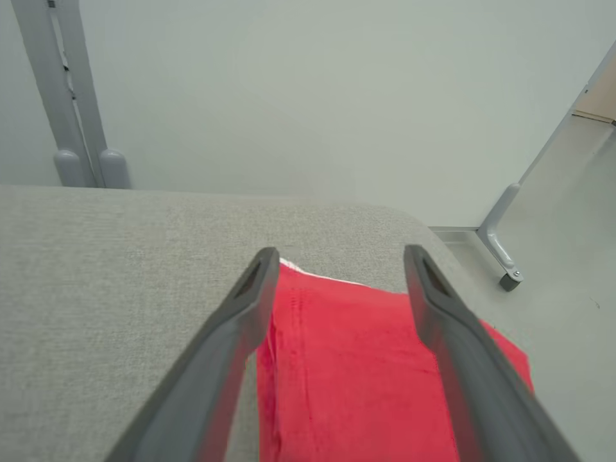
The camera sees the spot at column 206, row 90 at a depth of 53.4 centimetres.
The spot at column 95, row 90 sits deeper in the scene than the red cloth @ column 348, row 359, by 33.3 centimetres.
Relative to the spot at column 191, row 86, the spot at column 434, row 162 is further back by 21.2 centimetres.
The spot at column 112, row 324 lies at roughly 20.4 centimetres from the camera.
The distance of the red cloth @ column 348, row 359 from the spot at column 206, row 90 is about 51.1 centimetres.
The camera depth at the spot at column 246, row 200 is 34.0 centimetres.
